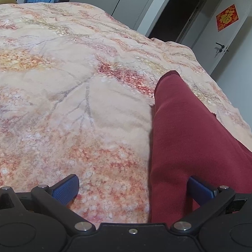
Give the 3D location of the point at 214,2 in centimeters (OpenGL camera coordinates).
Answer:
(197.1, 290.2, -269.8)

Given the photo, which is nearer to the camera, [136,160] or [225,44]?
[136,160]

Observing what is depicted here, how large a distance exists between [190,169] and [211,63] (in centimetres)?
235.5

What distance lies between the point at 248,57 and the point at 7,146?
2.626 metres

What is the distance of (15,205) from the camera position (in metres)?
0.064

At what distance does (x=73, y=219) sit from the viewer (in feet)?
0.203

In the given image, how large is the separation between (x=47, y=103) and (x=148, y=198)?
173mm

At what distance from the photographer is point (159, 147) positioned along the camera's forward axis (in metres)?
0.186

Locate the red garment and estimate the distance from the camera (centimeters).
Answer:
[194, 144], 15.9 centimeters

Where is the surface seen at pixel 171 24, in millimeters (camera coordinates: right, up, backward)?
(1144, 2632, -3649)

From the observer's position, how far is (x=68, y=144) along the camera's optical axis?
175 mm

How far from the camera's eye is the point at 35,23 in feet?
1.490

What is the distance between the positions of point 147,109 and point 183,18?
4.473m

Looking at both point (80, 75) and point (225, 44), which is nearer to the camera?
point (80, 75)

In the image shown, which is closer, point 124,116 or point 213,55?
point 124,116

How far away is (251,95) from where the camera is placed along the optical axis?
1.608m

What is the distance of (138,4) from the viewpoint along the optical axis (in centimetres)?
223.0

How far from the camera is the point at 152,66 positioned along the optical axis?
53.1 cm
